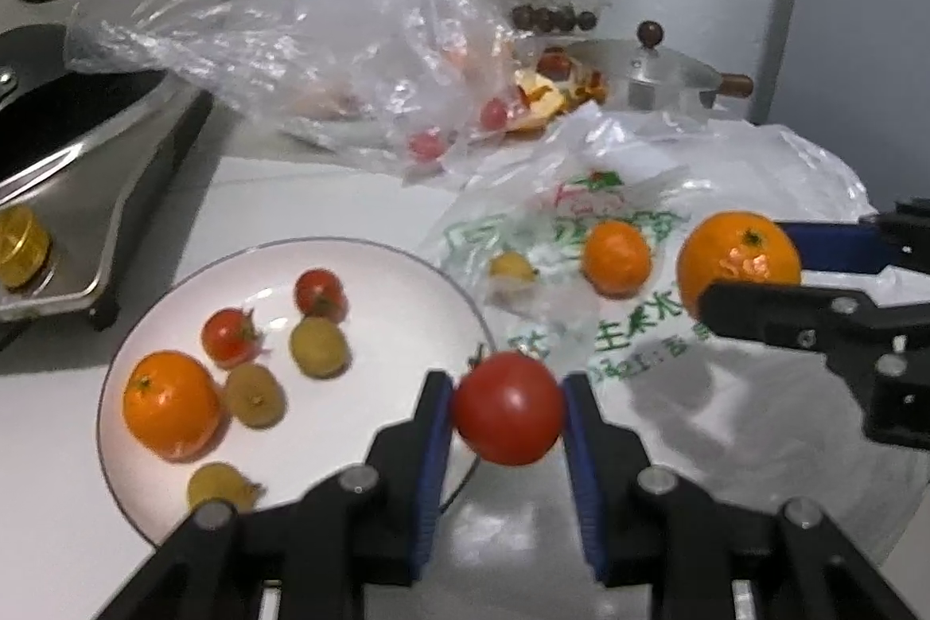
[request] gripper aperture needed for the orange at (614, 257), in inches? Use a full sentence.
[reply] The width across the orange at (614, 257) works out to 1.5 in.
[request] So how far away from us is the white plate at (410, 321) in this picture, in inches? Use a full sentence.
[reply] The camera is separated from the white plate at (410, 321) by 9.0 in.
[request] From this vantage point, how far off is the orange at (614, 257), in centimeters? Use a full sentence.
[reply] From the lens, the orange at (614, 257) is about 25.7 cm away.
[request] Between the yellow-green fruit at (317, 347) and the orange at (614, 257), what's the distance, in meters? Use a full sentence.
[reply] The vector from the yellow-green fruit at (317, 347) to the orange at (614, 257) has a length of 0.157 m.
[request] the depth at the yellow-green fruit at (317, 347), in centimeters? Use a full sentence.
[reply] Measured from the camera, the yellow-green fruit at (317, 347) is 19.5 cm away.
